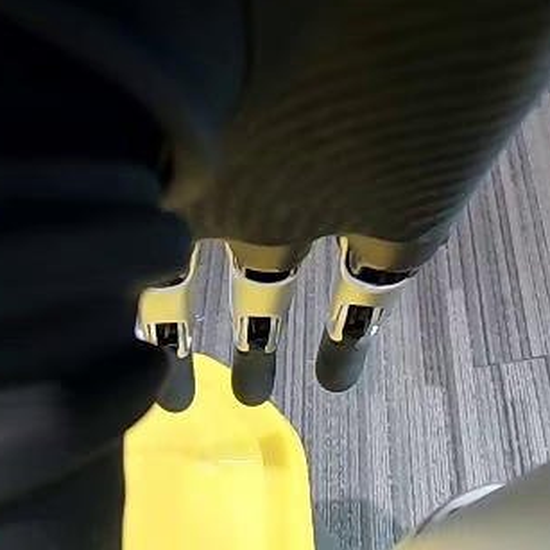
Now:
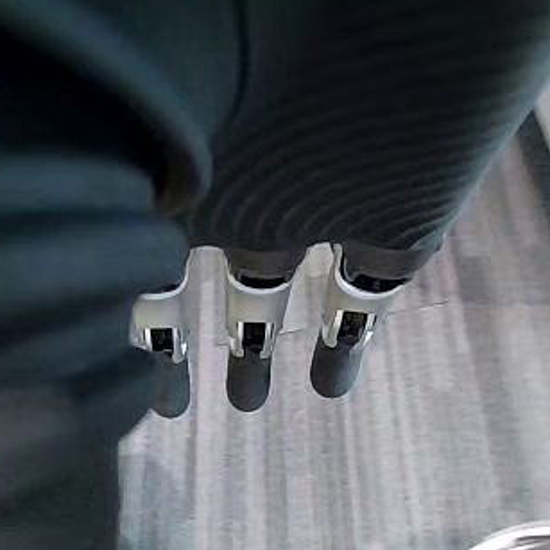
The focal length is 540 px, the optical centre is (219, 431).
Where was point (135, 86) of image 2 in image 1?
on the gripper
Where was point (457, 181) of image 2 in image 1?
on the gripper
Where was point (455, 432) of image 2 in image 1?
out of view
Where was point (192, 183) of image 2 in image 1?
on the gripper
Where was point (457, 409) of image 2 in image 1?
out of view
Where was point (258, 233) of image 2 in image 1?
on the gripper
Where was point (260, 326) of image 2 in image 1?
on the gripper
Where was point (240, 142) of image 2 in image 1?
on the gripper
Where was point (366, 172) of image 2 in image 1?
on the gripper
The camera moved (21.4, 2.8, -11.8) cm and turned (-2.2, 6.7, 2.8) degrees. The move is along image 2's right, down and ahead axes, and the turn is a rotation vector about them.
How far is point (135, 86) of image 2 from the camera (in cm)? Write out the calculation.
In image 1: it moves with the camera, so can't triangulate
Depth by eye: about 4.6 cm
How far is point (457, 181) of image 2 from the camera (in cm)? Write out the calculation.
In image 1: it moves with the camera, so can't triangulate
Depth by eye: about 7.7 cm
